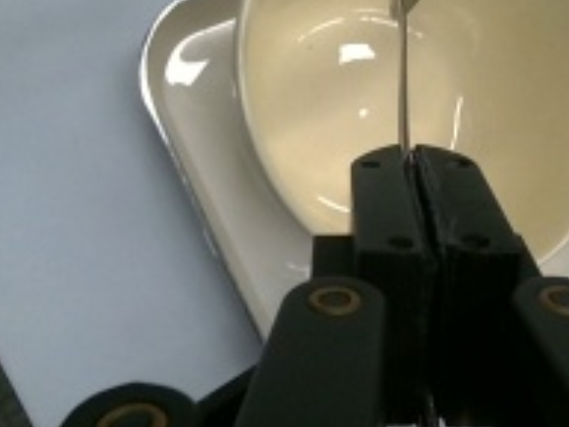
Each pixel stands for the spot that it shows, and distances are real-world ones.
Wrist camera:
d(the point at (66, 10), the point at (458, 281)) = 18.2cm
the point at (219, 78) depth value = 22.7cm
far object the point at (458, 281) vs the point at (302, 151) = the point at (302, 151)
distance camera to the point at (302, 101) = 22.6cm
